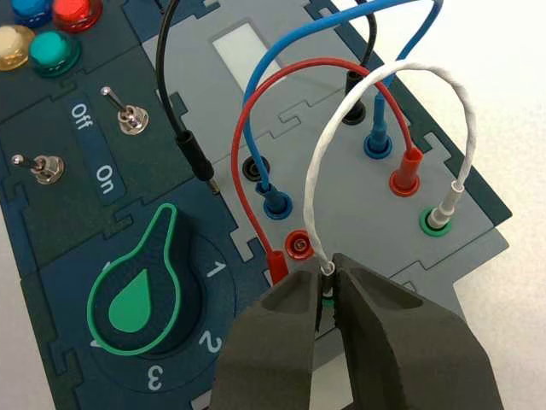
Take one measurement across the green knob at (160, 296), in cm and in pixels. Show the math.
Physical size ≈ 4.2 cm
Edges: (117, 258), (192, 325)
Apparent size = √((192 − 117)² + (325 − 258)²) = 101 px
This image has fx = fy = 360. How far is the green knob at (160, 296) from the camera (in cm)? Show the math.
Depth = focal length × physical size ÷ apparent size = 360 × 4.2 ÷ 101 = 15.0 cm
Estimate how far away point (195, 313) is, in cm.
15.5
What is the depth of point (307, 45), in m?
0.20
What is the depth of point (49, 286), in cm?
17.5
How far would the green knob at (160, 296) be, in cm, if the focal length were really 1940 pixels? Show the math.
Depth = focal length × physical size ÷ apparent size = 1940 × 4.2 ÷ 101 = 80.7 cm
